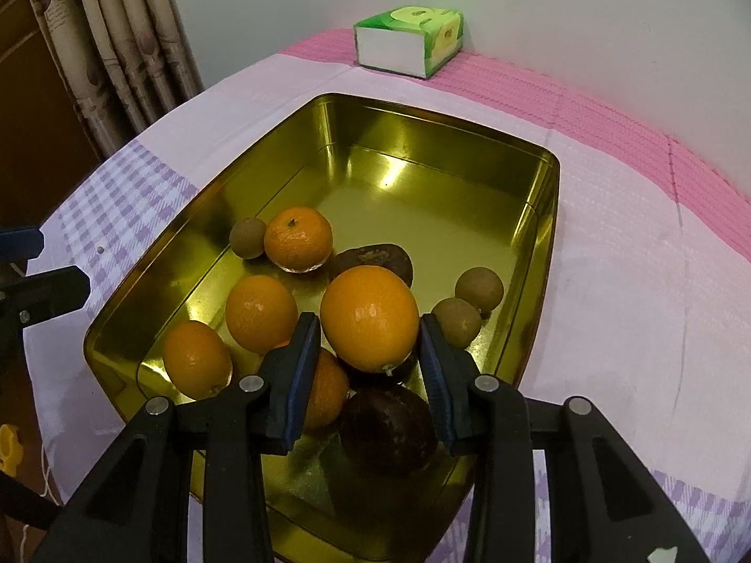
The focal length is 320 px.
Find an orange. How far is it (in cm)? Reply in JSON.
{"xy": [367, 309], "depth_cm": 10.1}
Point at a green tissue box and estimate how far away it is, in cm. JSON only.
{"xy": [411, 41], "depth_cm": 30.4}
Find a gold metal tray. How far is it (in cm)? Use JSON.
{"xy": [467, 195], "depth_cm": 21.1}
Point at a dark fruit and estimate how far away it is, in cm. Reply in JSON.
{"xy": [385, 424], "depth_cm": 10.5}
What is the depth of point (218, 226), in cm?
18.2
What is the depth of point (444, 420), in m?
0.07
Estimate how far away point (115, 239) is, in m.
0.21
